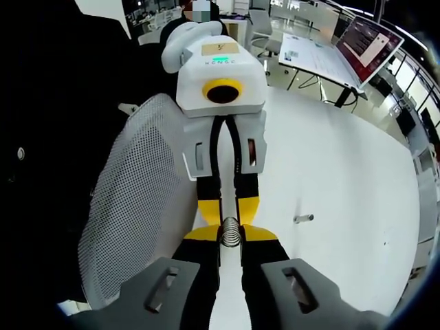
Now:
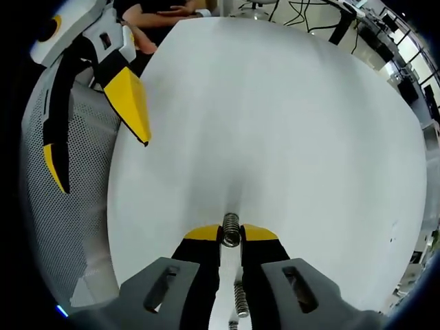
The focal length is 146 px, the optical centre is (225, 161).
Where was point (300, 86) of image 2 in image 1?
[319, 149]
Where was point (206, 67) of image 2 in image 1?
[269, 133]
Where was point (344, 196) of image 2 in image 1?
[344, 211]
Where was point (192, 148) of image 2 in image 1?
[268, 184]
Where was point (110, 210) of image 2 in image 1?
[199, 223]
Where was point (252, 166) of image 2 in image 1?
[298, 195]
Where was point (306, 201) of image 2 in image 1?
[324, 213]
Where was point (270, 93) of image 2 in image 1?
[305, 155]
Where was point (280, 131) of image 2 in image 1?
[310, 177]
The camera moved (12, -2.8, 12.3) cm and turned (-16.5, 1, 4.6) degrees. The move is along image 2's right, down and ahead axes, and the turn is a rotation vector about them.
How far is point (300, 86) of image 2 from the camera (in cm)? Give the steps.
Match in image 1: (319, 149)
Lens distortion: too large to triangulate
Estimated depth ≈ 18.0 cm
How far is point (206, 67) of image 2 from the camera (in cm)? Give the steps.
Match in image 1: (269, 133)
Lens distortion: too large to triangulate
Estimated depth ≈ 18.8 cm
